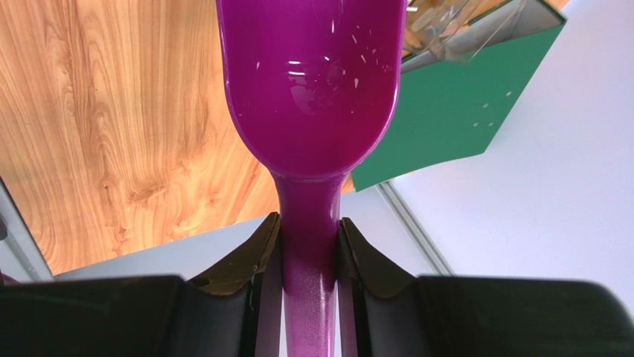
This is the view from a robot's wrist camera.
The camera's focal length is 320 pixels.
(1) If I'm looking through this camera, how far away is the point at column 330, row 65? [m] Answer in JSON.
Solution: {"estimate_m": 0.100}
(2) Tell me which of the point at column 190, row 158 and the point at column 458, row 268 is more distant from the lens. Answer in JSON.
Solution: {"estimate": "point at column 458, row 268"}
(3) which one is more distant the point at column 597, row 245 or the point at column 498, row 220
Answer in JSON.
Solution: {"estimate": "point at column 498, row 220"}
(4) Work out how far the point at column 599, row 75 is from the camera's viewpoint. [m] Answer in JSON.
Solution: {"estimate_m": 0.497}
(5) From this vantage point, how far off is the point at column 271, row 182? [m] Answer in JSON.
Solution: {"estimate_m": 0.514}
